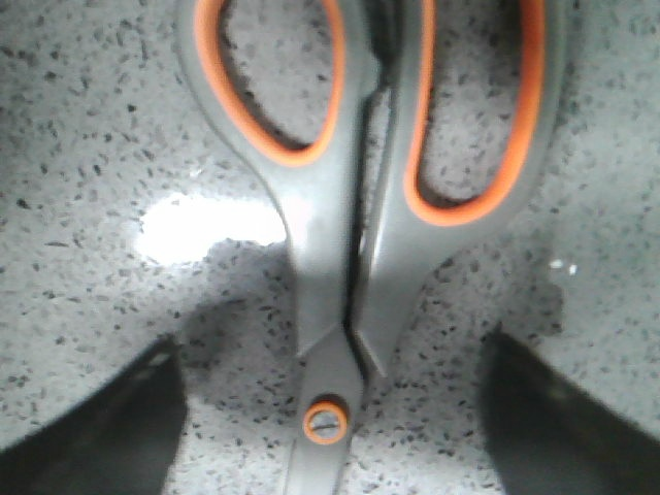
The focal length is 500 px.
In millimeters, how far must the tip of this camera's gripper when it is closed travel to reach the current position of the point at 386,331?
15

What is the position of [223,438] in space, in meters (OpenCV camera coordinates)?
(-0.030, 0.054, 0.137)

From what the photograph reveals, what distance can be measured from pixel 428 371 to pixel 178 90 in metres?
0.094

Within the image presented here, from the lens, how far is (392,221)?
0.370 ft

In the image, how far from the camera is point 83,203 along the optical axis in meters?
0.127

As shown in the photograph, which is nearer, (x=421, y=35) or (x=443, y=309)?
(x=421, y=35)

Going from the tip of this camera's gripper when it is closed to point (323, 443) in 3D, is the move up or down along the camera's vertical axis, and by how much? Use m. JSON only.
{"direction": "down", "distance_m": 0.020}

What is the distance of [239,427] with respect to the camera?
0.447 feet

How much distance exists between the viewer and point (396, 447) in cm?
13.5

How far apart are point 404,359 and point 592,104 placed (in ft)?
0.249

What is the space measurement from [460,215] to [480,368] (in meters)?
0.044

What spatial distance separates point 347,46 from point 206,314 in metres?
0.074

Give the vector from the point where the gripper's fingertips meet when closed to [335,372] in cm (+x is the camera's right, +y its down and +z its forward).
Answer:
(0.0, 0.1, 0.6)

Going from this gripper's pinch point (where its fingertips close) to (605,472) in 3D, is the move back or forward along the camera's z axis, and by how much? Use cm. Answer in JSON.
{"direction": "back", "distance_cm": 4.4}

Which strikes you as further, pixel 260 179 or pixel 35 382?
pixel 35 382

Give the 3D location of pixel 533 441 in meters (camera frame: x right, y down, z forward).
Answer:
(0.038, 0.039, 0.097)

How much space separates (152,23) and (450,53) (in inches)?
2.73

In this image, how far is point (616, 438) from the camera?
76 millimetres

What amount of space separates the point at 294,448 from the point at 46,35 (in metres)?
0.117

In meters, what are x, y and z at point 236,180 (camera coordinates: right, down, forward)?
(-0.024, -0.014, 0.124)

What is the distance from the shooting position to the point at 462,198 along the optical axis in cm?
12.0

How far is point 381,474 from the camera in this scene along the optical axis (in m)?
0.137

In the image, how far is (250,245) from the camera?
0.417 ft

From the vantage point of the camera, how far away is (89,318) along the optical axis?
132mm
